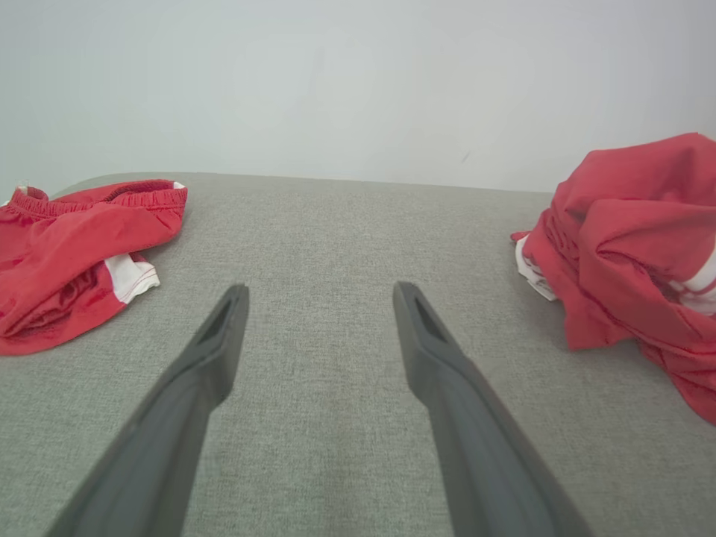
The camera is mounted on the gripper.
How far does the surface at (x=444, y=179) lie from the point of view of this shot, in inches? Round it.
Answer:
27 inches
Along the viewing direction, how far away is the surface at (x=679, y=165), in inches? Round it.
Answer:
9 inches
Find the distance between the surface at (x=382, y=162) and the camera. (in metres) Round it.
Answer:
0.67 metres
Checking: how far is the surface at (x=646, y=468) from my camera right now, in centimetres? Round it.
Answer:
20 centimetres
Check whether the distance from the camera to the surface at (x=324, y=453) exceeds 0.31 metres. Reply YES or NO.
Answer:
NO
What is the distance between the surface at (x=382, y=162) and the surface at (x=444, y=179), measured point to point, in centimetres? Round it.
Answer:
12 centimetres
